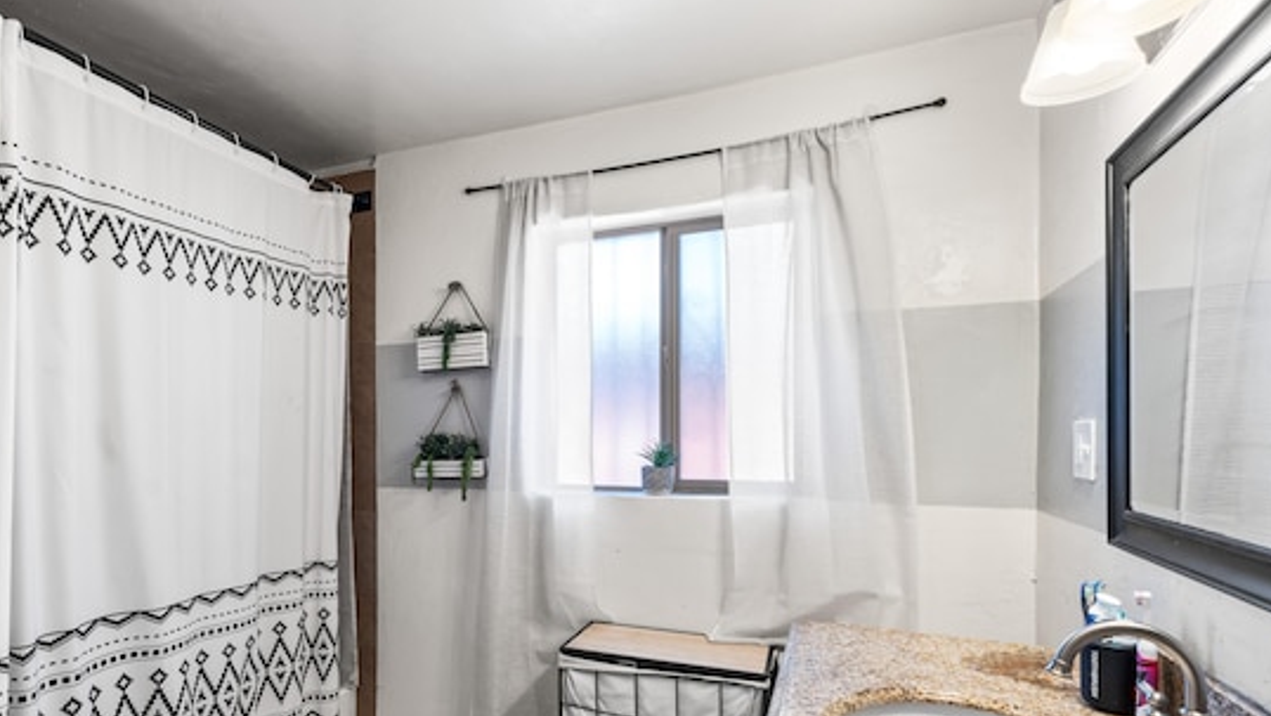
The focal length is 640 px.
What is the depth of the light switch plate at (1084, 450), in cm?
134.6
